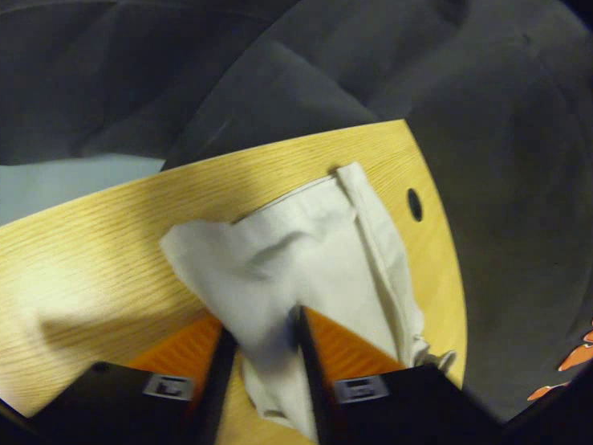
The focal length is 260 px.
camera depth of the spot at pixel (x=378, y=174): 31.1 centimeters
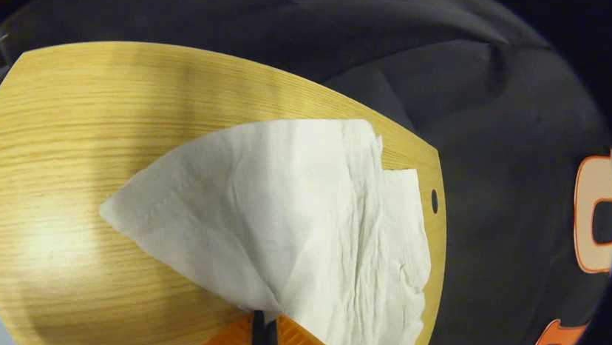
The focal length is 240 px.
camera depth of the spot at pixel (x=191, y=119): 12.1 centimeters
